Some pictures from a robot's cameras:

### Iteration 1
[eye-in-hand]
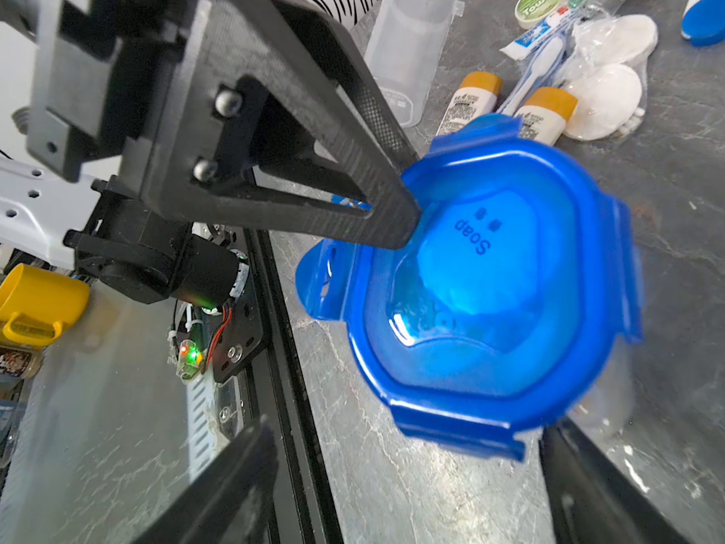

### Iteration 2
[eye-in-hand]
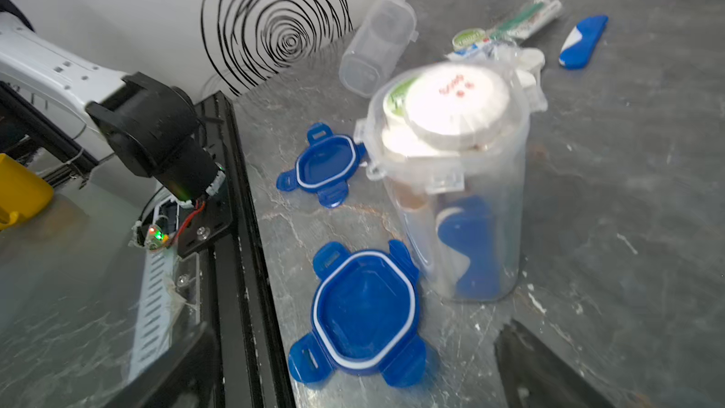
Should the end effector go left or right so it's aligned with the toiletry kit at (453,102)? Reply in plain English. Should be right.
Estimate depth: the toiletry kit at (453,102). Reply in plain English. 5.2 inches, roughly.
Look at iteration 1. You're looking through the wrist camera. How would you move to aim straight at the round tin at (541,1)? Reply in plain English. Go 4.7 inches right and 4.0 inches up.
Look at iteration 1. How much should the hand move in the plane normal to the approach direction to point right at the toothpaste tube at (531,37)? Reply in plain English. Translate 3.9 inches right and 2.9 inches up.
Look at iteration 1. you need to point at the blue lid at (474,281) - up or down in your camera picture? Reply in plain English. Shift up.
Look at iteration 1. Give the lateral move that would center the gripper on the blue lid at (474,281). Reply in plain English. Close to 0.7 inches right.
